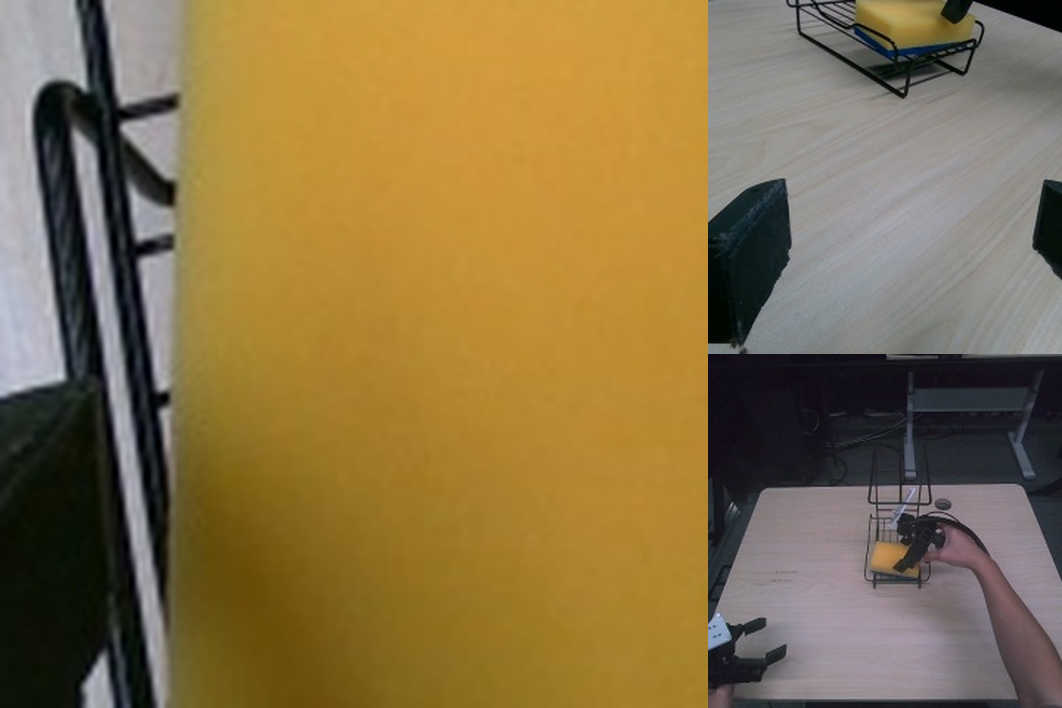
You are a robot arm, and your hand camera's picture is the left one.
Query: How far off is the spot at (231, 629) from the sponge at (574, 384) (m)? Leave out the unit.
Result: 0.035
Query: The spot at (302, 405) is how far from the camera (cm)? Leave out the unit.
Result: 10.0
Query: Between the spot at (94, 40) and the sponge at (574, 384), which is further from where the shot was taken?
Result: spot at (94, 40)
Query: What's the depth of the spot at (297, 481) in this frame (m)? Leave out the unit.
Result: 0.099
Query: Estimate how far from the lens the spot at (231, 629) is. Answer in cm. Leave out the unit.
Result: 9.8
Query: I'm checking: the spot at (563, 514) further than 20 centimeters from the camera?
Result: no
